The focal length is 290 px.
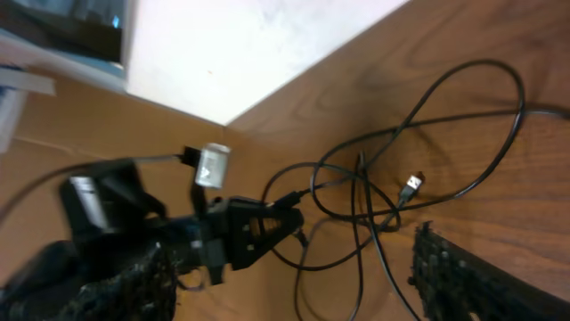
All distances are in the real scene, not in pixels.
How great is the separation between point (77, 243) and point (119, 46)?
0.707 m

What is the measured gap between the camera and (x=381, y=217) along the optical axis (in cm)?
35.9

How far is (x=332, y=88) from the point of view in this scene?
0.533m

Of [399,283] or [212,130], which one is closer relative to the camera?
[399,283]

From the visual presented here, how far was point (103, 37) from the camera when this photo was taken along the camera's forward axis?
0.769m

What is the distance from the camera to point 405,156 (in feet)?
1.161

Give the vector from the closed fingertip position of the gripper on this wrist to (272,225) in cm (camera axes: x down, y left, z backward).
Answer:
(3.6, 1.1, -21.4)

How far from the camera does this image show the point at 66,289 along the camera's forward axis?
244 mm

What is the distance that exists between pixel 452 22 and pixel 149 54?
64.6cm

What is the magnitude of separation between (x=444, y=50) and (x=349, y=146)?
0.584 feet

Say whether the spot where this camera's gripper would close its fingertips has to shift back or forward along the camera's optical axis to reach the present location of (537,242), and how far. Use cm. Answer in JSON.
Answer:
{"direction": "forward", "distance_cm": 13.0}

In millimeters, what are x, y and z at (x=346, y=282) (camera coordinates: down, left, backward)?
(162, -85, -379)

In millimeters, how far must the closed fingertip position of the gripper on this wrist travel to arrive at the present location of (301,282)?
398

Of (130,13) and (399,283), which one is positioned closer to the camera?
(399,283)

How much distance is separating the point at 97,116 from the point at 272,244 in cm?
84.5

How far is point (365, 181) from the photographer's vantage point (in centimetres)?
39.9

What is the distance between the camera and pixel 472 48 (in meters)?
0.316

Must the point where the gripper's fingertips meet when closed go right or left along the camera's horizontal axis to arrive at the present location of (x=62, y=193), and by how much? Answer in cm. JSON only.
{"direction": "left", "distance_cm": 19.5}

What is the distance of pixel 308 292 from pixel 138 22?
0.608 m

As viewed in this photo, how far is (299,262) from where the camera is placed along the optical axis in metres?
0.476

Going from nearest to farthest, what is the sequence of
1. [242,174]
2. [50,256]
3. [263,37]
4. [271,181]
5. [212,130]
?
[50,256] < [263,37] < [271,181] < [242,174] < [212,130]

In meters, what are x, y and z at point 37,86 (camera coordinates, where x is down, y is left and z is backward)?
(-0.209, 0.710, -0.829)

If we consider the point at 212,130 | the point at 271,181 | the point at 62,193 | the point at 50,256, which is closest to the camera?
the point at 62,193

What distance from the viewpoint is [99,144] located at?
88.2cm

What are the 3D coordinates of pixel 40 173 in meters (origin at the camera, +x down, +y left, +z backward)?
(0.040, 0.678, -0.801)

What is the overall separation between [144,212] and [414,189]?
0.287 metres
